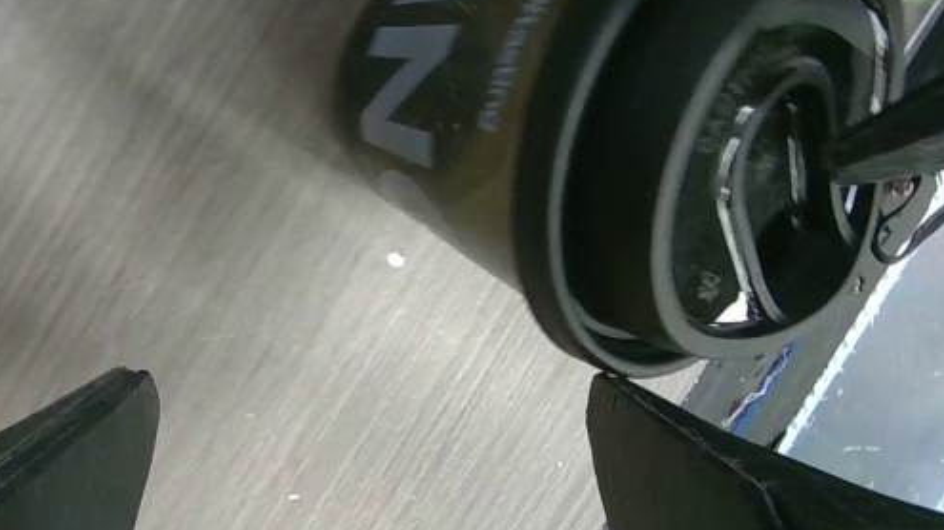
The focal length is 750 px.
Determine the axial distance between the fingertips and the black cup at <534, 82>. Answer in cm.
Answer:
About 2.0 centimetres
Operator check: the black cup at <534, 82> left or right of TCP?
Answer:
Right
